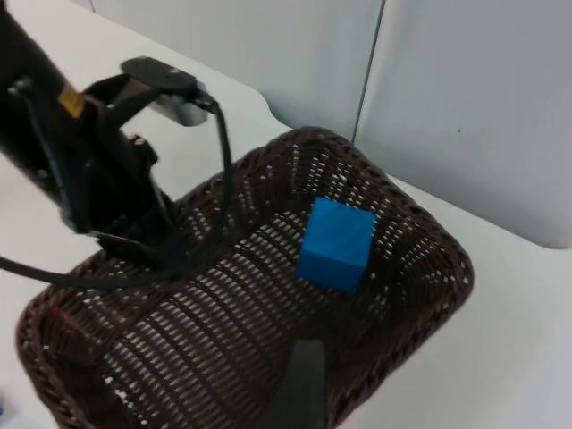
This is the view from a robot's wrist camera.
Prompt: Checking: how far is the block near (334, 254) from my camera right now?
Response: 49.6 cm

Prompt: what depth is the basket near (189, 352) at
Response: 50.7 cm

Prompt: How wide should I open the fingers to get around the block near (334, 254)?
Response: 6.1 cm

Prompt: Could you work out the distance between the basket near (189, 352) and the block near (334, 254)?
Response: 16.2 cm

